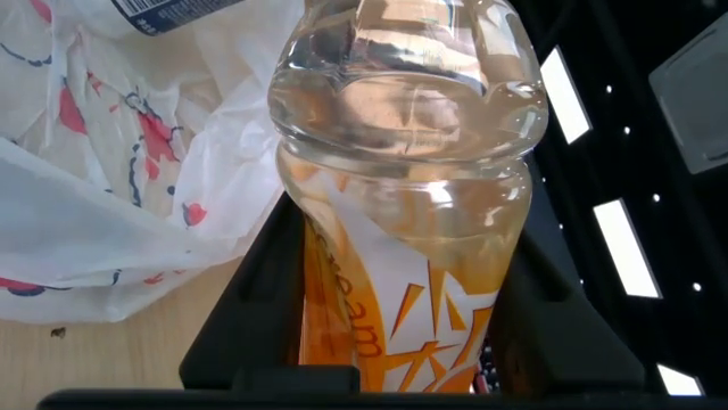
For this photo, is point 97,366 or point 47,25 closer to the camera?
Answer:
That's point 97,366.
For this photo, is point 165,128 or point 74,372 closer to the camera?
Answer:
That's point 74,372.
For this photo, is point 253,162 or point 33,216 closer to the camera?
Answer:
That's point 33,216.
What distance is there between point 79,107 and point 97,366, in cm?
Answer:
Around 13.9 cm, point to point.
